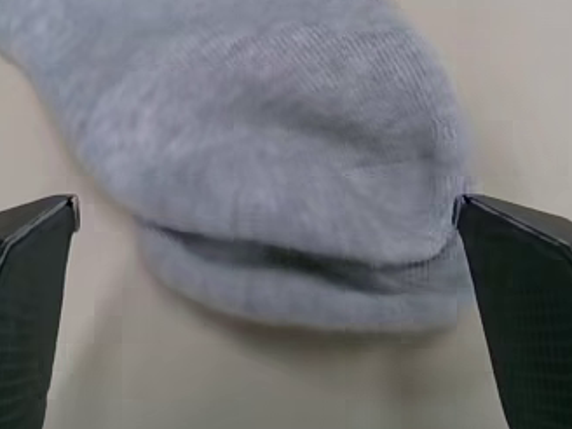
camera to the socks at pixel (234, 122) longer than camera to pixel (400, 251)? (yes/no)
yes
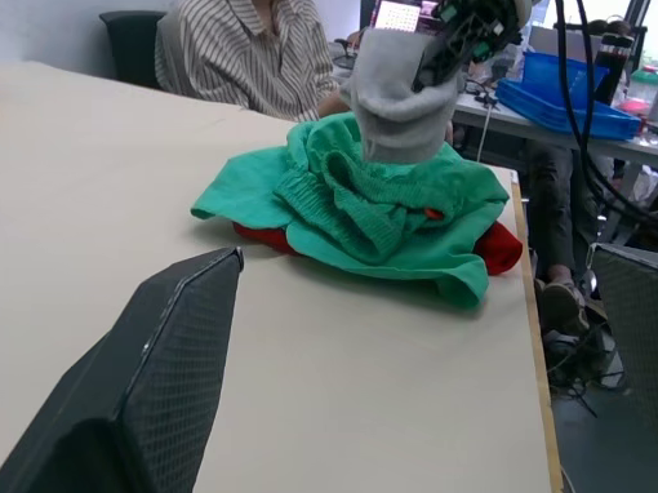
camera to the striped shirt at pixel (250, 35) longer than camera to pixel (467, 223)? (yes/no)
yes
